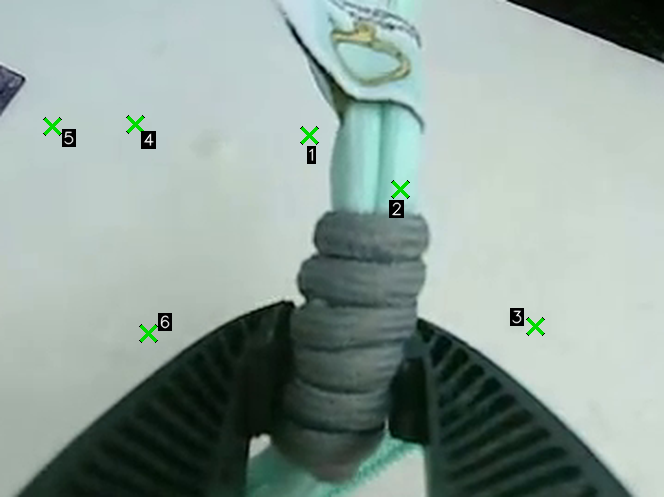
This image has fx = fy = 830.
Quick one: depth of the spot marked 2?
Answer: ~136 millimetres
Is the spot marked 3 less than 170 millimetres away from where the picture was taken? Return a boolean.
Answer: false
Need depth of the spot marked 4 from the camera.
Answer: ~481 millimetres
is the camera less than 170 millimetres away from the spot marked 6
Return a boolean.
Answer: false
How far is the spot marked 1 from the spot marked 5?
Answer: ~148 millimetres
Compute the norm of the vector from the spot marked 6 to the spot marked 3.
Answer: ~182 millimetres
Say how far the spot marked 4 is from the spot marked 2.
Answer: ~372 millimetres
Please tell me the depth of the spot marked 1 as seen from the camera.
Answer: ~467 millimetres
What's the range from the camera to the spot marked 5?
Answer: ~484 millimetres
